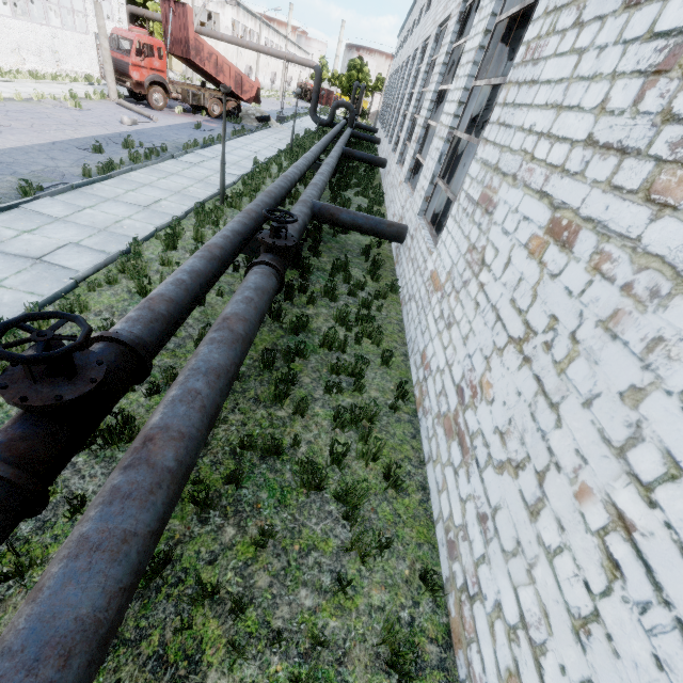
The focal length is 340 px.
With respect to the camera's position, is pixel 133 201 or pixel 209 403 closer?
pixel 209 403

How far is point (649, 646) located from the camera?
177 cm

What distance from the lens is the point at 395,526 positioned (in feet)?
13.8

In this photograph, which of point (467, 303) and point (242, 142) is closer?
point (467, 303)

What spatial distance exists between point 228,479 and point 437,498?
2644 mm

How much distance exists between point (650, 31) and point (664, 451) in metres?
3.26

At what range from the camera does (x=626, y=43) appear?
2949mm

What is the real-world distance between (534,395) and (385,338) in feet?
14.8

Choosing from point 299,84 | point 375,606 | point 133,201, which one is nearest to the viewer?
point 375,606

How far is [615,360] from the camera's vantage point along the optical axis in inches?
92.5

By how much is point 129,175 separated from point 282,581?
13418 mm

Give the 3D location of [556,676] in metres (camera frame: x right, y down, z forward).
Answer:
(1.41, 2.19, 2.24)

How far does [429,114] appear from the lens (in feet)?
38.9

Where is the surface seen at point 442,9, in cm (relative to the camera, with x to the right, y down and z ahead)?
(404, -1330, 1366)

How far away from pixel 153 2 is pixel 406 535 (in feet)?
151

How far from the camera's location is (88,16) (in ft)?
82.4

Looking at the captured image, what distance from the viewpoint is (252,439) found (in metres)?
4.70

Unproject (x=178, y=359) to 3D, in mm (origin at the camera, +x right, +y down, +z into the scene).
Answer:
(-2647, 286, 5555)

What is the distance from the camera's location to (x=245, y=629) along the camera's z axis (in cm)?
312

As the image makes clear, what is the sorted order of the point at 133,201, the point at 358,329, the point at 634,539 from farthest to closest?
the point at 133,201 > the point at 358,329 > the point at 634,539

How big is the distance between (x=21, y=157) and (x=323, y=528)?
1437 cm

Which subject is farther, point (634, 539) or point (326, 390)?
point (326, 390)

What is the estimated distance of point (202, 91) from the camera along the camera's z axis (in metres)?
24.8
